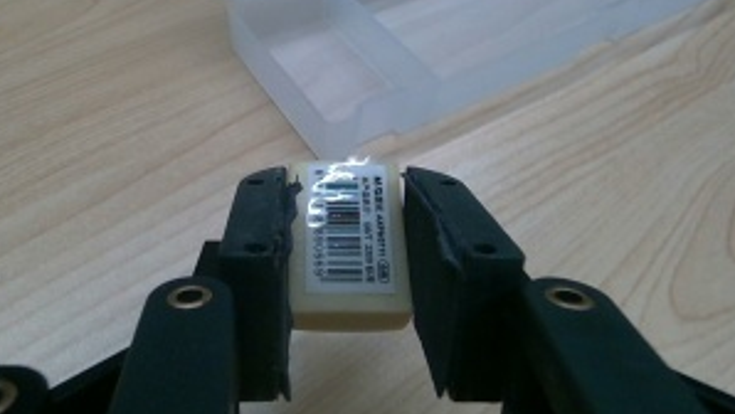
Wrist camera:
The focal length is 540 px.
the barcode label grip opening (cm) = 1.5
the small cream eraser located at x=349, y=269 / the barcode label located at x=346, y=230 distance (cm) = 0.8
